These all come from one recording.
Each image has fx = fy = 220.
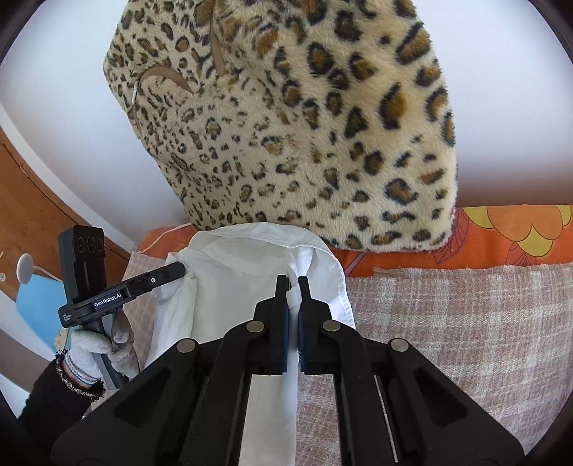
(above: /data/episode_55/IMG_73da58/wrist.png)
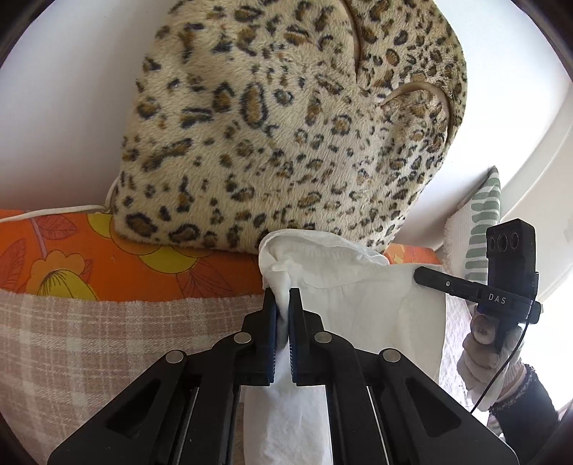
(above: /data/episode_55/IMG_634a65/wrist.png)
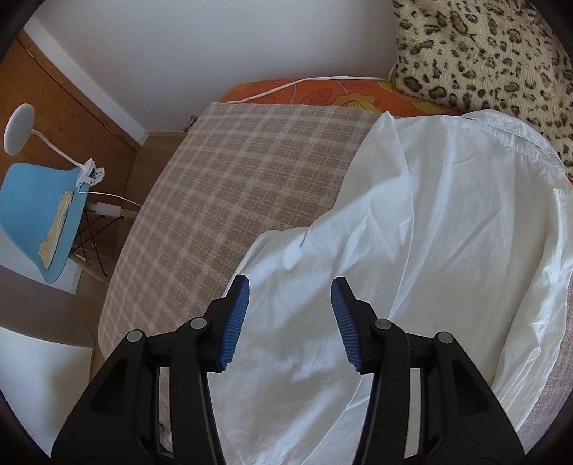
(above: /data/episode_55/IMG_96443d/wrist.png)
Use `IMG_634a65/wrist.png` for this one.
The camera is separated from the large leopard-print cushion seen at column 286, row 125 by 15.0 cm.
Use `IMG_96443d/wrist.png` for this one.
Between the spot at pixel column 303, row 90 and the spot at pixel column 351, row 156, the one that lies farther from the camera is the spot at pixel column 303, row 90.
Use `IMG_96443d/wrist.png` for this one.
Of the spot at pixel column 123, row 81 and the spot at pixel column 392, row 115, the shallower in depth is the spot at pixel column 392, row 115.
